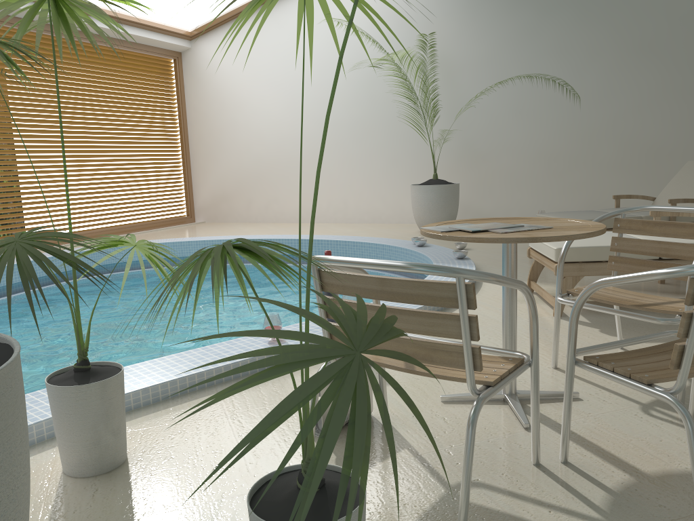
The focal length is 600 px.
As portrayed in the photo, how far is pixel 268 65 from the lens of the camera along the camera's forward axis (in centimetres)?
991

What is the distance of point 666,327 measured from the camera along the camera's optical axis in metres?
3.39

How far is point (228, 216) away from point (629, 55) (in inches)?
266

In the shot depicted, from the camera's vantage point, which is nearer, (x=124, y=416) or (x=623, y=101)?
(x=124, y=416)

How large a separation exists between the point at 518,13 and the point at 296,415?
293 inches

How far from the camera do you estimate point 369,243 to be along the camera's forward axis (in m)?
6.85

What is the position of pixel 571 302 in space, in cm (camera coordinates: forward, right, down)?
(263, 98, 18)

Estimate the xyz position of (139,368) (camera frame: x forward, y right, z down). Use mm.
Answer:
(2819, -974, 507)

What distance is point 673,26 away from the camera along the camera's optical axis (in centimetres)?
745

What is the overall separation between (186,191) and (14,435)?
10.1 meters

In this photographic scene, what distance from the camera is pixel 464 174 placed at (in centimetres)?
885

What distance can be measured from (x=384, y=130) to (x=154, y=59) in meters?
4.28

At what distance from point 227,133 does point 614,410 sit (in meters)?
9.15

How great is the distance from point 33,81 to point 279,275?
328 inches

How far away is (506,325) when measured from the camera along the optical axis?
241cm

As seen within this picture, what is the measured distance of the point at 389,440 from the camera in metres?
0.86

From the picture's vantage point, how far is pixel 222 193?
35.2 feet

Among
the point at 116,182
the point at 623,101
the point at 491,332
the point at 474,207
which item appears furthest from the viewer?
the point at 116,182

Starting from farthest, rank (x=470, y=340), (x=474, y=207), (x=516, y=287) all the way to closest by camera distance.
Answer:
(x=474, y=207) > (x=516, y=287) > (x=470, y=340)

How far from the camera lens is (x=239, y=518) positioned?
173 centimetres

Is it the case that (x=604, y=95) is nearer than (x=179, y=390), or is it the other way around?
(x=179, y=390)

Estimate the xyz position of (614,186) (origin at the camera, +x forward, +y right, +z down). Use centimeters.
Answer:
(802, 357, -99)

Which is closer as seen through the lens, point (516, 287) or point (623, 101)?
point (516, 287)
